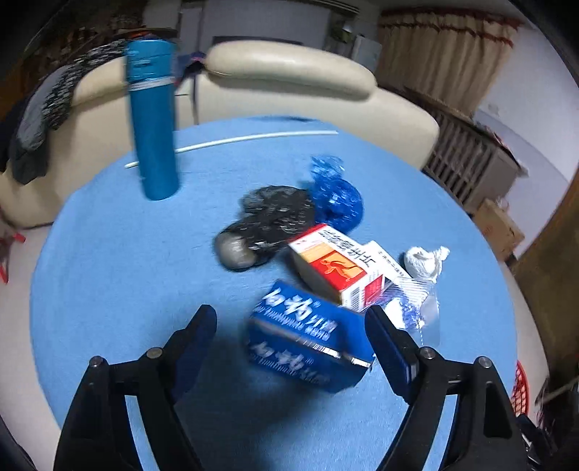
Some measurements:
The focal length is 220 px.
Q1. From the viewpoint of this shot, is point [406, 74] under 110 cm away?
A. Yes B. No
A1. B

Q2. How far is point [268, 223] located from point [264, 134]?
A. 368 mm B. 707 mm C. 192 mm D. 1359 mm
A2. A

